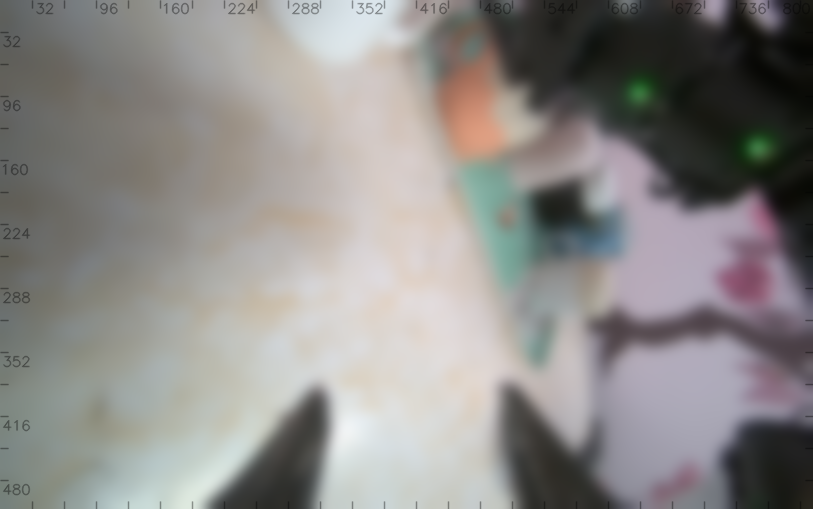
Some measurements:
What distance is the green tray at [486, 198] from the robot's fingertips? Close to 30.1 cm.
